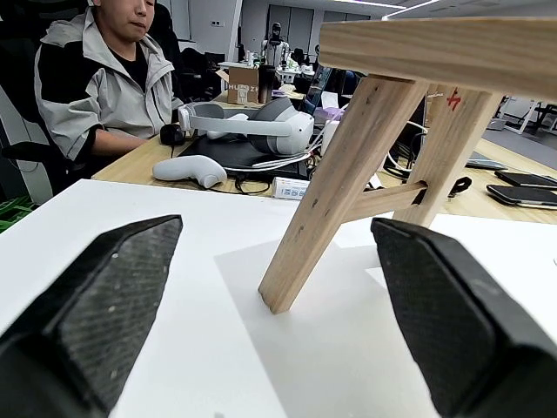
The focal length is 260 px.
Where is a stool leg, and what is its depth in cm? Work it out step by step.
Pixel: (336, 187)
Opposite edges: (313, 175), (355, 201)
Size in the image = √((355 − 313)² + (201 − 175)²) = 49 px
Actual size ≈ 3.7 cm
Distance from the camera = focal length × actual size / size in the image = 260 × 3.7 / 49 = 19.6 cm
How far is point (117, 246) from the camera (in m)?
0.064
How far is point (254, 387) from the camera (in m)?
0.192
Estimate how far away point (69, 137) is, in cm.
76.1
